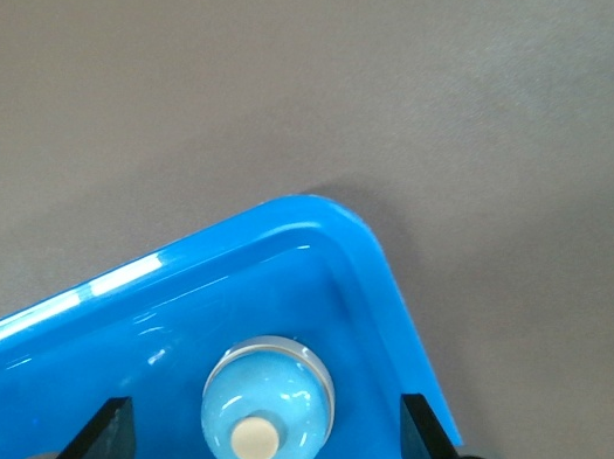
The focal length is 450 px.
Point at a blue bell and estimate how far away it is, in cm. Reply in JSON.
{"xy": [269, 408], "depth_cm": 19.1}
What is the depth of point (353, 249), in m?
0.189
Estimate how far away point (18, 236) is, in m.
0.240
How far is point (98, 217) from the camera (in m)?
0.234
